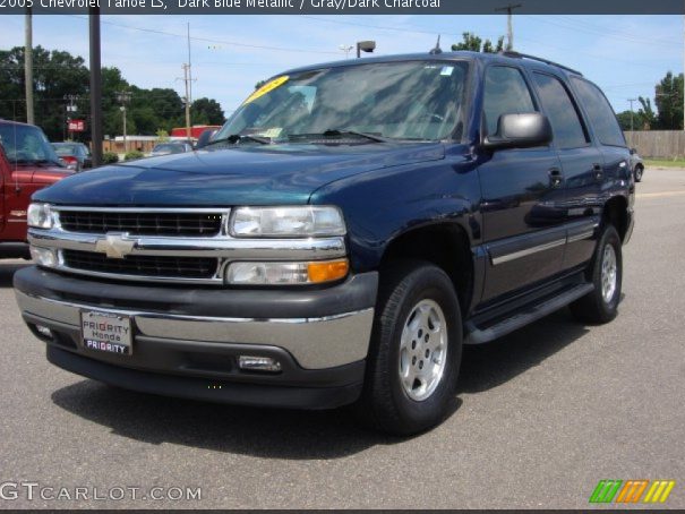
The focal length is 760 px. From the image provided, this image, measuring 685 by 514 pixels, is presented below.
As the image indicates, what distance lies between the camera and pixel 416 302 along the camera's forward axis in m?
3.70

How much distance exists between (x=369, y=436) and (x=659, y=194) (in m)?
22.7

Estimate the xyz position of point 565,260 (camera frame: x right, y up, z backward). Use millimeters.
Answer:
(1626, -29, -5543)

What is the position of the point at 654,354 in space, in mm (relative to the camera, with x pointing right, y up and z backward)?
(2222, -696, -5401)

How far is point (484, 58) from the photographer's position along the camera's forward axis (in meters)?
4.88

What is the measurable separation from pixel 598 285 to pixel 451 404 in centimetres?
243

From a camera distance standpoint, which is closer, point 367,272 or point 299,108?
point 367,272

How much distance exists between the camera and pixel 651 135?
64.0 metres

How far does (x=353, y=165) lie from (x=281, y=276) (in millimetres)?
713

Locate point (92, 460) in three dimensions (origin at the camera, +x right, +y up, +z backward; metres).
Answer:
(-1.16, -0.94, -3.52)

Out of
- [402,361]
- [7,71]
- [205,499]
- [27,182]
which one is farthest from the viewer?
[7,71]

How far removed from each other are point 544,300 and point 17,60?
280 ft

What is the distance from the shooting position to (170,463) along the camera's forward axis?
3.48 m

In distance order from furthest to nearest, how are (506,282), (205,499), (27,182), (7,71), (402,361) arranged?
(7,71) → (27,182) → (506,282) → (402,361) → (205,499)

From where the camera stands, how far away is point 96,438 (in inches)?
150

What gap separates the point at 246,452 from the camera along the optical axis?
3.62 metres

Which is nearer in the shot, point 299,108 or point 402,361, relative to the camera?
point 402,361

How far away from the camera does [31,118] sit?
86.5 ft

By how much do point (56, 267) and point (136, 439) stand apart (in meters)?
0.97

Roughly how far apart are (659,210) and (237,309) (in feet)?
55.5

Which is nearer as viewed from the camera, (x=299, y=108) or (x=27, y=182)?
(x=299, y=108)

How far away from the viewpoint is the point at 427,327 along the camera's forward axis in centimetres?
392

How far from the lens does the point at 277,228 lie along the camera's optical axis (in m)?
3.21
